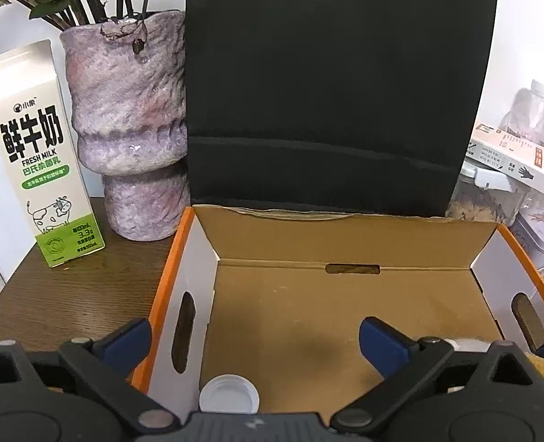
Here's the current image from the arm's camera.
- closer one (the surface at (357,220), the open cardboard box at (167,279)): The open cardboard box at (167,279)
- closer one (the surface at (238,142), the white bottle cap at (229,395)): The white bottle cap at (229,395)
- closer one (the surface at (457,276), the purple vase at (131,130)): The purple vase at (131,130)
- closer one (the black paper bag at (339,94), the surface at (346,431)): The surface at (346,431)
